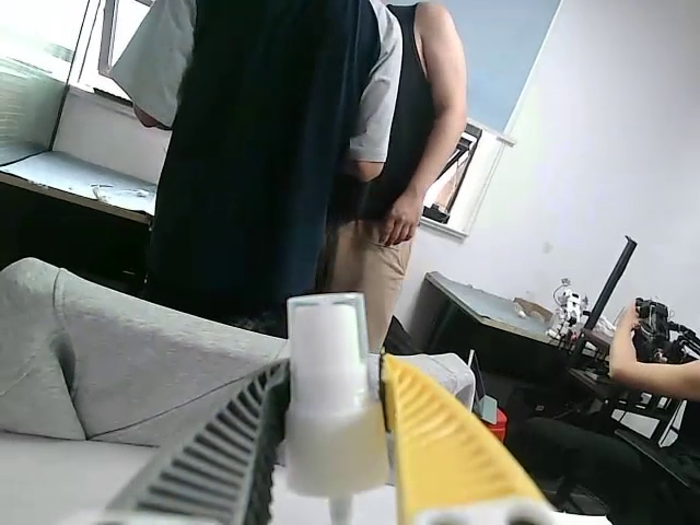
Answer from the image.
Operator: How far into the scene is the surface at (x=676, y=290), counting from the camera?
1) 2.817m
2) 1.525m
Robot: 1) 2.817m
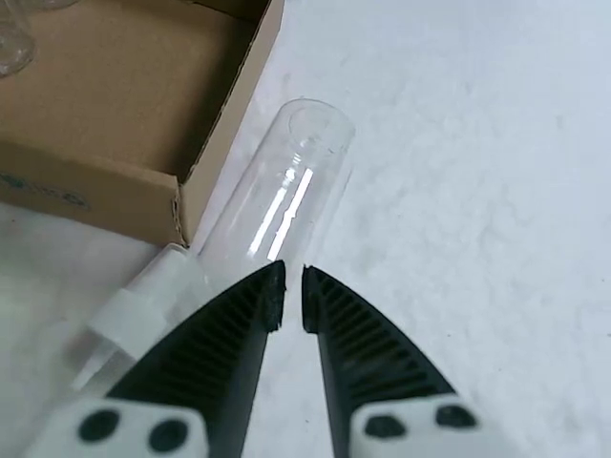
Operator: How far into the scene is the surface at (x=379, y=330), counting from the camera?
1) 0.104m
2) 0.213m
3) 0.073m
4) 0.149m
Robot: 1) 0.104m
